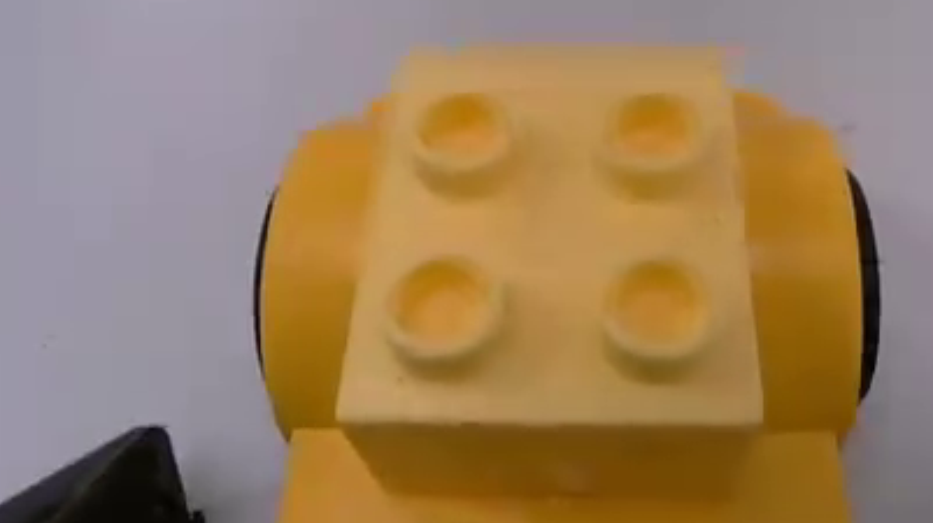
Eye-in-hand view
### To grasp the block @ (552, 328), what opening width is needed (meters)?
0.031 metres

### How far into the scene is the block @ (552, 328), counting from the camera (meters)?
0.071 metres

